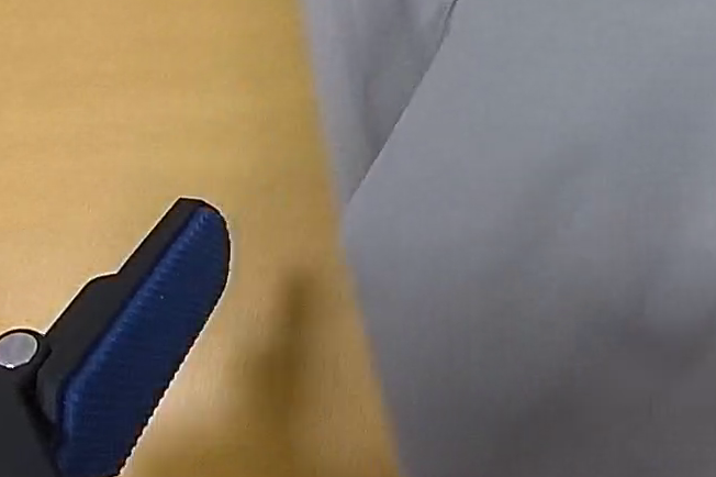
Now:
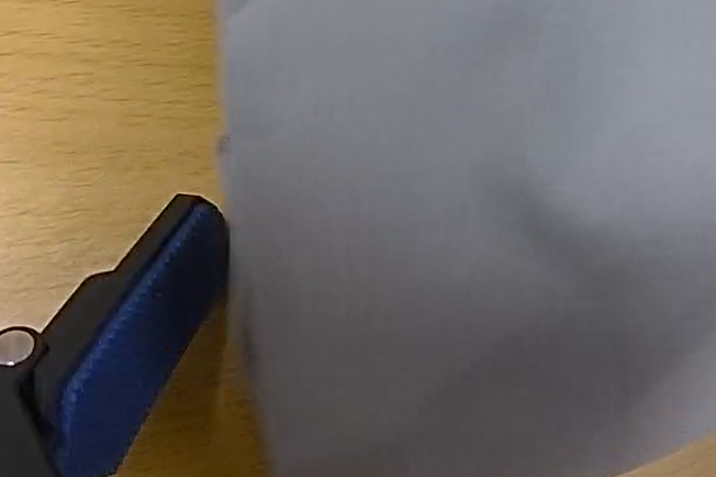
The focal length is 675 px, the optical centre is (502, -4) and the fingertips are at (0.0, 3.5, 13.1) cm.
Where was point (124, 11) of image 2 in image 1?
[254, 194]
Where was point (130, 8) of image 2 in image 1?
[259, 191]
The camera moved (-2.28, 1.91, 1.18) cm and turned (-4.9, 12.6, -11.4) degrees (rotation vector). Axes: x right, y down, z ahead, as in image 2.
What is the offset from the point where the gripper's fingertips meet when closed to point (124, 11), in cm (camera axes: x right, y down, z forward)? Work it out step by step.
In image 1: (254, 194)
Lens distortion: too large to triangulate
Depth by eye ≈ 14.5 cm
Right of the camera ≈ -9.1 cm
Down from the camera ≈ 0.4 cm
From the fingertips = (right, down, depth) − fingertips = (-9.1, 0.4, 14.5) − (0.0, 3.5, 13.1) = (-9.1, -3.1, 1.4) cm
Between the fingers? no
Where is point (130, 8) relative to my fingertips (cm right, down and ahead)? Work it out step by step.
In image 1: (259, 191)
Lens distortion: too large to triangulate
Depth by eye ≈ 14.6 cm
Right of the camera ≈ -9.0 cm
Down from the camera ≈ 0.3 cm
From the fingertips = (right, down, depth) − fingertips = (-9.0, 0.3, 14.6) − (0.0, 3.5, 13.1) = (-9.0, -3.2, 1.5) cm
Between the fingers? no
